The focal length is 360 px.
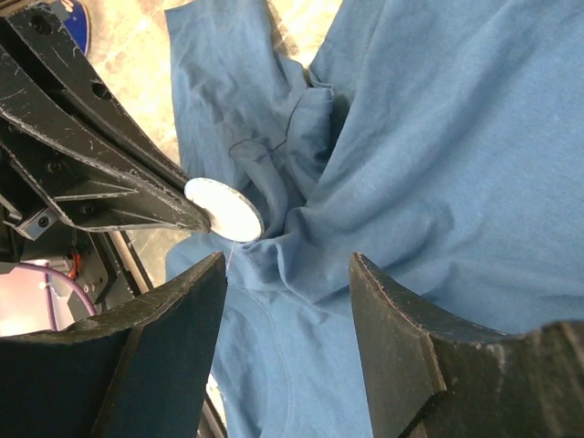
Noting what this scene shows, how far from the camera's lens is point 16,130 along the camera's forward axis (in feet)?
0.528

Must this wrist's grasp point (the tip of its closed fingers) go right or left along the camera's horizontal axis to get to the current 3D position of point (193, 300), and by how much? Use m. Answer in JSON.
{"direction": "left", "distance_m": 0.026}

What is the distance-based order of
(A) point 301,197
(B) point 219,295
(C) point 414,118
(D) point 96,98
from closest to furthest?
(B) point 219,295 < (D) point 96,98 < (C) point 414,118 < (A) point 301,197

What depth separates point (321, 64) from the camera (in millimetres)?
250

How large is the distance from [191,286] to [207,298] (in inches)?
0.70

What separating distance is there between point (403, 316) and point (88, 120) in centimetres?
16.5

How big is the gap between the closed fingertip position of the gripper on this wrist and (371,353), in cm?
5.7

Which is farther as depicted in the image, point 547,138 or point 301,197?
point 301,197

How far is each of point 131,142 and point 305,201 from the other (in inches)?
4.36

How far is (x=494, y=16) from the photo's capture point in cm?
18.5

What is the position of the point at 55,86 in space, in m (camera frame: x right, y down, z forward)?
(-0.112, -0.060, 0.163)

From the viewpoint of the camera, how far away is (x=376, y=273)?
0.118 metres

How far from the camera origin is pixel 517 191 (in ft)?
0.607

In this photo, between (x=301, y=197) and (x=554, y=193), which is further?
(x=301, y=197)

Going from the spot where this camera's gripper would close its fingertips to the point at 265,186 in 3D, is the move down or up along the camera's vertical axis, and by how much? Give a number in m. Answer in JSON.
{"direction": "up", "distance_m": 0.038}

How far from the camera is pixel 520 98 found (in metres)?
0.183

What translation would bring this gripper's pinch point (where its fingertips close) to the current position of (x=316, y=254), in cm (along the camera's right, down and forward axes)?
(1.5, 0.3, 5.7)

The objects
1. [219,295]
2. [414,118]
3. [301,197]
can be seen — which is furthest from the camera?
[301,197]

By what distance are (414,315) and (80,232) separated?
0.448 meters

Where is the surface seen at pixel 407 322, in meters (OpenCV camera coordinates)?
(0.024, 0.023, 0.078)

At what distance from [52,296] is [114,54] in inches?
13.23

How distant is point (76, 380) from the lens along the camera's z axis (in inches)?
2.10

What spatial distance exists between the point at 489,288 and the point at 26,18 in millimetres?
251

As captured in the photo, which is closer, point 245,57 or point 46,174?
point 46,174

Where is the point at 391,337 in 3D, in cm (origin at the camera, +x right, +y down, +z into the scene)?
(2.1, 2.7, 8.1)

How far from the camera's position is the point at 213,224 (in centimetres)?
18.7

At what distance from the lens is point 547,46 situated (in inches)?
6.92
